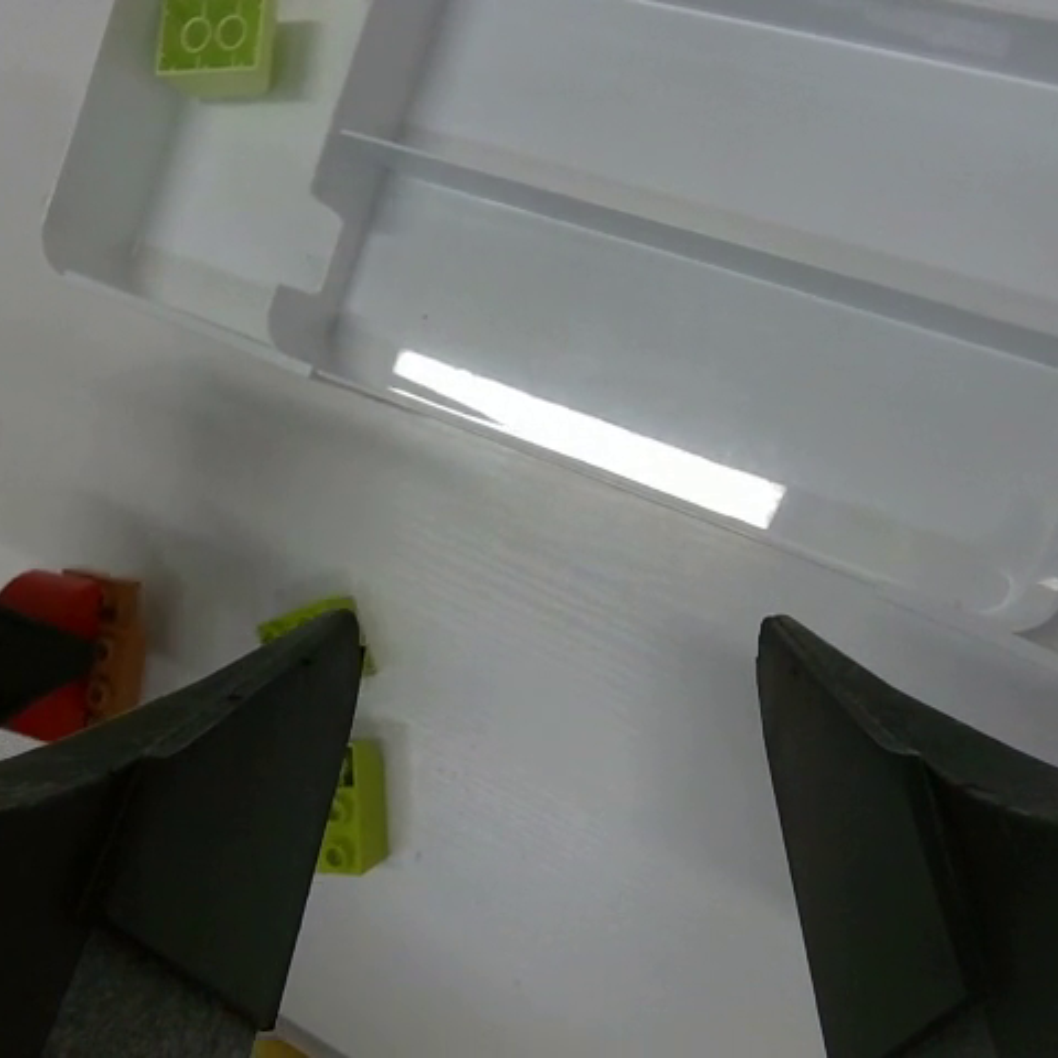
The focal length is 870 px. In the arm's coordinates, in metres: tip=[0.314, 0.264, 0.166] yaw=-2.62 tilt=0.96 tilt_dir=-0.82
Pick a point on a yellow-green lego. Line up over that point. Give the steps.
Yellow-green lego: pixel (212, 42)
Where the gripper would land: (710, 603)
Error right in the picture ≈ -0.182 m
Error up in the picture ≈ 0.211 m
Picture right, in the arm's axes = (cos(yaw), sin(yaw)) = (cos(-2.62), sin(-2.62)) = (-0.867, -0.498)
Picture up, in the arm's axes = (-sin(yaw), cos(yaw)) = (0.498, -0.867)
Move = error right × picture right + error up × picture up = -0.182 × (-0.867, -0.498) + 0.211 × (0.498, -0.867) = (0.263, -0.092) m
New position = tip + move = (0.314, 0.264) + (0.263, -0.092) = (0.577, 0.172) m
Distance to move = √(0.263² + (-0.092)²) = 0.279 m
Lined up to begin with (within 0.02 m)? 0.279 ≥ 0.02, so no
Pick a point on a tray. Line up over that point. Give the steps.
Tray: pixel (836, 274)
Where the gripper would land: (710, 603)
Error right in the picture ≈ 0.042 m
Error up in the picture ≈ 0.101 m
Picture right, in the arm's axes = (cos(yaw), sin(yaw)) = (cos(-2.62), sin(-2.62)) = (-0.867, -0.498)
Picture up, in the arm's axes = (-sin(yaw), cos(yaw)) = (0.498, -0.867)
Move = error right × picture right + error up × picture up = 0.042 × (-0.867, -0.498) + 0.101 × (0.498, -0.867) = (0.014, -0.108) m
New position = tip + move = (0.314, 0.264) + (0.014, -0.108) = (0.328, 0.156) m
Distance to move = √(0.014² + (-0.108)²) = 0.109 m
Lined up to begin with (within 0.02 m)? 0.109 ≥ 0.02, so no
